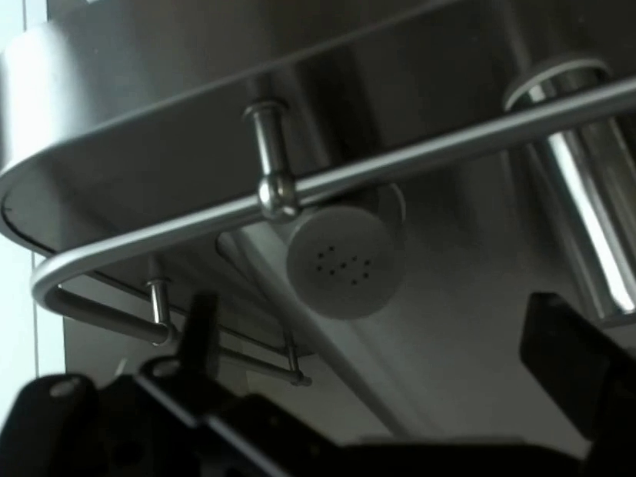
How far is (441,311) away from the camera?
25.7cm

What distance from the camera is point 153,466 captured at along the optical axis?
11.2 centimetres

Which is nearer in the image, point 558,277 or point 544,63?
point 544,63

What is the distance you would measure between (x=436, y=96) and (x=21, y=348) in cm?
29.0

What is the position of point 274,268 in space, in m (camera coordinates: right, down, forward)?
(-0.021, 0.014, 0.268)

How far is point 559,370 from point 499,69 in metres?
0.096

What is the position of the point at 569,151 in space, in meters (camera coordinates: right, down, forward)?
(0.078, -0.027, 0.187)

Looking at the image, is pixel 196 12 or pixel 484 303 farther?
pixel 484 303

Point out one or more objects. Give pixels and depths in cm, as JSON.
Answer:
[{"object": "hood", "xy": [113, 88], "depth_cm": 17.0}, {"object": "rail", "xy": [457, 141], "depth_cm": 15.8}, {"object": "shaker", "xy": [344, 262], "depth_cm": 17.2}]

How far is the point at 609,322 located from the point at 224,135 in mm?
132

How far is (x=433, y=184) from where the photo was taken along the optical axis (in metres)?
0.248

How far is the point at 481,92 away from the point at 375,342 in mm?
118

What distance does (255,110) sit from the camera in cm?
17.3

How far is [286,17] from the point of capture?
161 mm

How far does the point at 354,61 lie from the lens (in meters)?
0.166

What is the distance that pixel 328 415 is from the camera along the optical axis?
0.614 m

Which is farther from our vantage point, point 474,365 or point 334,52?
point 474,365

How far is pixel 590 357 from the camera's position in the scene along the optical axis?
0.133 meters
